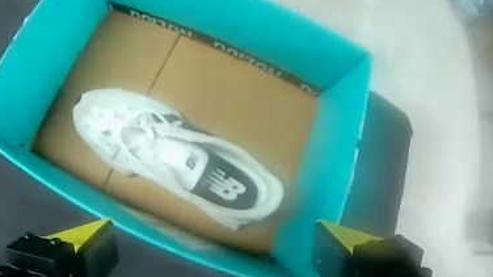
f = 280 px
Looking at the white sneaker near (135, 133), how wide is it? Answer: 7.4 centimetres
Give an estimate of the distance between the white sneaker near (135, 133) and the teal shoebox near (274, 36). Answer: 21.6 centimetres
